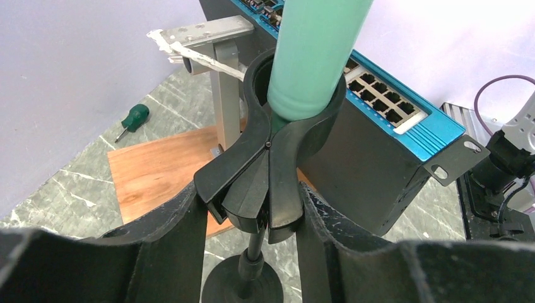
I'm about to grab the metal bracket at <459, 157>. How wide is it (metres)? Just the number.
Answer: 0.020
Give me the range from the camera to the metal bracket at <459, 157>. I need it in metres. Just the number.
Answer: 0.186
